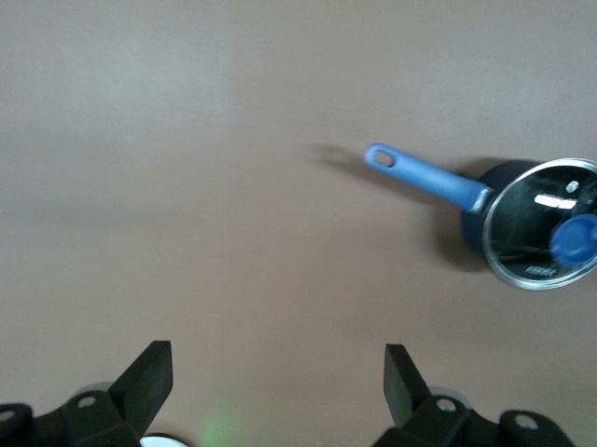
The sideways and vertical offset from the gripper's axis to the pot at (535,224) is 30 cm to the right and 4 cm up.
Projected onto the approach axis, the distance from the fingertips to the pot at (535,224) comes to 29 cm.
